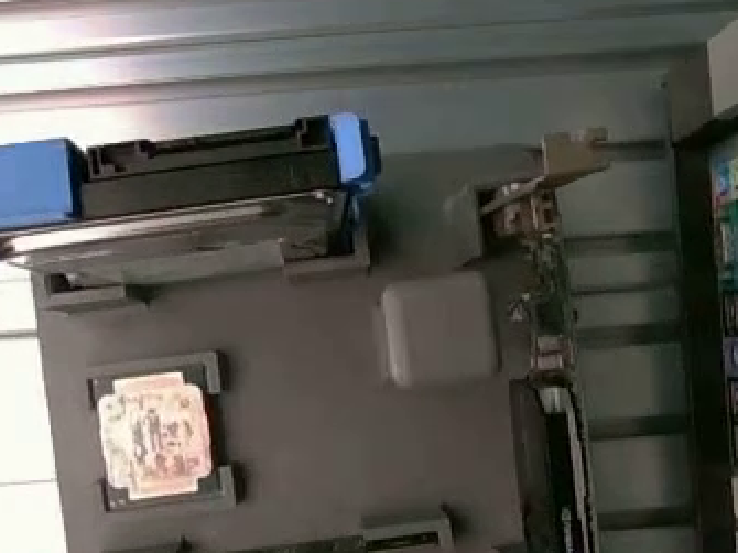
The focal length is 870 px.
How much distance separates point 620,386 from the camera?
1.236 ft

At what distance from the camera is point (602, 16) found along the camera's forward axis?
39.1 centimetres

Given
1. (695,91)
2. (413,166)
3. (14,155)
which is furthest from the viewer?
(413,166)

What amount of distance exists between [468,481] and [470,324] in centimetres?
15.0

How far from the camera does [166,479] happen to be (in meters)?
0.342

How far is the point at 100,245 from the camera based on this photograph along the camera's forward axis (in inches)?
8.92

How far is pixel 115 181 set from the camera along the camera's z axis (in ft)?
0.713

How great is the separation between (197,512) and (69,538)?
58 mm

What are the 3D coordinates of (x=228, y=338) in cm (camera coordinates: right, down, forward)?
(-5.9, 2.6, 36.0)

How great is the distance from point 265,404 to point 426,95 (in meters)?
0.149

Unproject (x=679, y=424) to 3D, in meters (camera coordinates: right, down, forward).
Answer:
(0.134, 0.064, 0.376)

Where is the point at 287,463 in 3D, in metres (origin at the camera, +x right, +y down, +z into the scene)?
(-0.034, 0.078, 0.357)

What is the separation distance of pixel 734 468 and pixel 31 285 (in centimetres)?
30.5

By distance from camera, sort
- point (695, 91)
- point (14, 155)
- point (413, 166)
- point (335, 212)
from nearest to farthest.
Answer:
point (14, 155), point (335, 212), point (695, 91), point (413, 166)

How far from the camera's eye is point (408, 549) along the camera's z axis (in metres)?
0.340

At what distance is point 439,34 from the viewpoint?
15.20 inches

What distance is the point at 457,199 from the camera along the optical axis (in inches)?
14.12

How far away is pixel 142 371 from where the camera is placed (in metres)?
0.347

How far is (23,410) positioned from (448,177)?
0.679 ft

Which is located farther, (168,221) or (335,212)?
(335,212)

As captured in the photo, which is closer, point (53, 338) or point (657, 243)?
point (53, 338)

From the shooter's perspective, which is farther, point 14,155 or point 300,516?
point 300,516

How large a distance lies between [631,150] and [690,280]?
6.3cm
